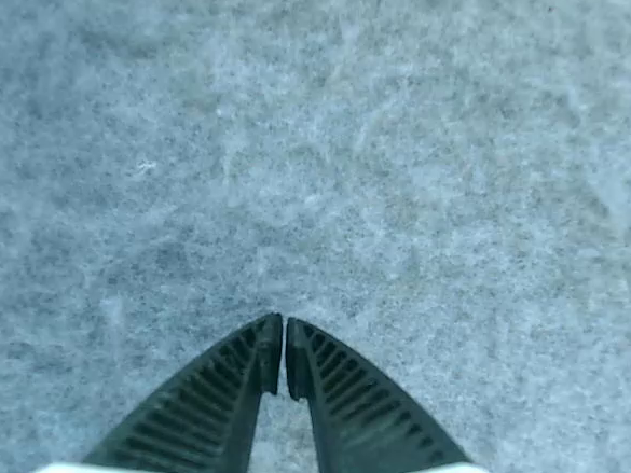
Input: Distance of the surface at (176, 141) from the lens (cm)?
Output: Close to 14.1 centimetres.
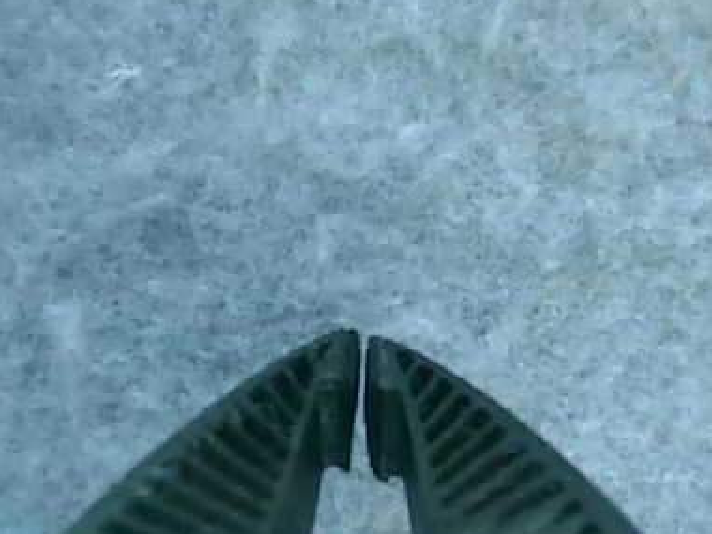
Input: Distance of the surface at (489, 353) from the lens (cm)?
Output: Close to 13.7 centimetres.
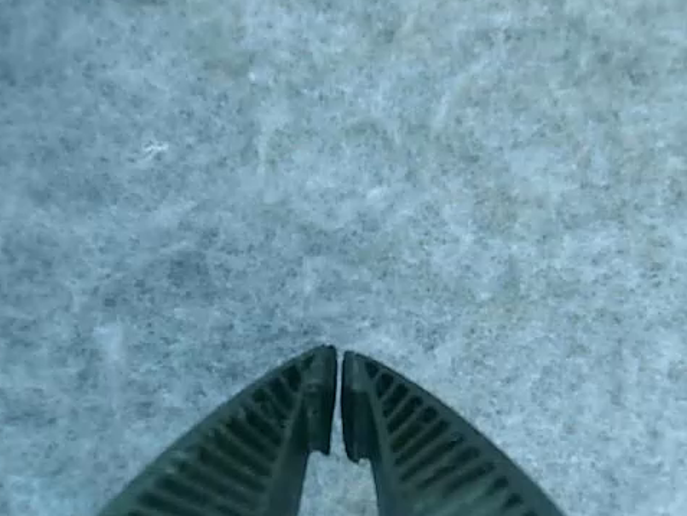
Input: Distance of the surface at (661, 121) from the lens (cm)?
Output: Close to 13.8 centimetres.
